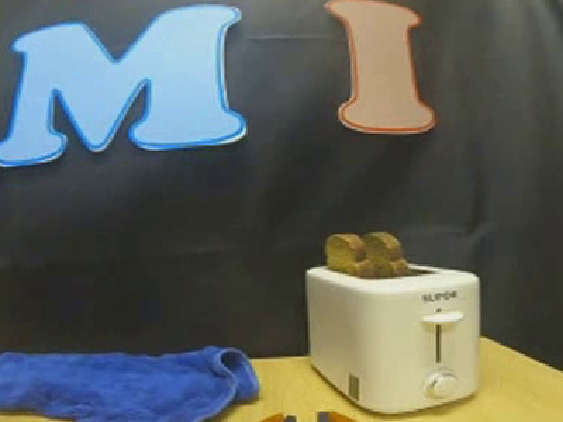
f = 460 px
- Given 40 inches, is the blue cloth @ (x=104, y=388) nearer the camera than that? (yes/no)
- yes
- Need depth of the toaster @ (x=399, y=335) from the camera. Give it in inches.
- approx. 14.2 inches
- Judging from the image, how far is the toaster @ (x=399, y=335) from the blue cloth @ (x=104, y=388)? Give it in inches.
- approx. 12.6 inches
- Where along the depth axis is the spot at pixel (x=528, y=69), counting from the camera? Give it in inches.
- approx. 23.5 inches
- Which is further off, the spot at pixel (x=352, y=362) or the spot at pixel (x=296, y=186)?
- the spot at pixel (x=296, y=186)
- Estimate depth: the spot at pixel (x=258, y=116). Give it in inches.
- approx. 24.0 inches
- Find the real distance, not the image one, between the spot at pixel (x=168, y=135) and the spot at pixel (x=258, y=116). Give it in inches.
- approx. 4.8 inches
- Quick sanity check: the spot at pixel (x=45, y=96) more than 50 inches out from the camera? (yes/no)
- no
